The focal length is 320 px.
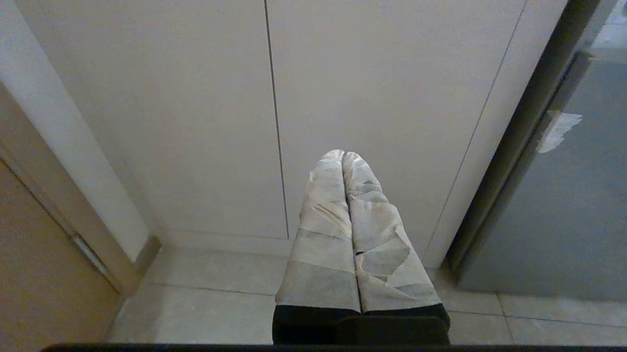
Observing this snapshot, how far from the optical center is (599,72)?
0.553 meters

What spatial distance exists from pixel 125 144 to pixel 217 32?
43.5 cm

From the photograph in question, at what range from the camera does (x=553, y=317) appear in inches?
40.39

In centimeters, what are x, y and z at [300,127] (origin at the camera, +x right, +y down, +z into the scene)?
(-3.1, -12.2, 73.8)

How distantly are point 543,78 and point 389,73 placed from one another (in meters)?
0.324

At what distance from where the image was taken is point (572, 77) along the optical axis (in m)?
0.597

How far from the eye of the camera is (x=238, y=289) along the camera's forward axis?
1.057 metres

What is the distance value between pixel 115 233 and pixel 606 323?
154.0 cm

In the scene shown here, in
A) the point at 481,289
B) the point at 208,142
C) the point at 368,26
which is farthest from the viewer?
the point at 481,289

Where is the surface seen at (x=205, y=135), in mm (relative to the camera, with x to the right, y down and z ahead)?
(-270, -112, 796)

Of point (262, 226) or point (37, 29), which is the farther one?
point (262, 226)

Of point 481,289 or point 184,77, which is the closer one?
point 184,77

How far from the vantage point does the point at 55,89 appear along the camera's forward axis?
69.4 centimetres

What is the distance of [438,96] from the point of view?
2.172ft

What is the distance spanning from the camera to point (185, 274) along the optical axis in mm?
1092

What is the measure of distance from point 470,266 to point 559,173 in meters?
0.412

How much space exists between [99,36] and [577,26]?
2.995 feet

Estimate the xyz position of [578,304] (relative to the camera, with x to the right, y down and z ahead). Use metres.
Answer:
(0.877, 0.412, 1.049)

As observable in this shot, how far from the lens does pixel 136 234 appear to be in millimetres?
1037

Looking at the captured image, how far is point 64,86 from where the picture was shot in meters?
0.718

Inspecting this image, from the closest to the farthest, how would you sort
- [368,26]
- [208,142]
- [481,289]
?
[368,26]
[208,142]
[481,289]

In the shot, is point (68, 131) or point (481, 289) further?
point (481, 289)

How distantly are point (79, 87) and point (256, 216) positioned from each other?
565 mm
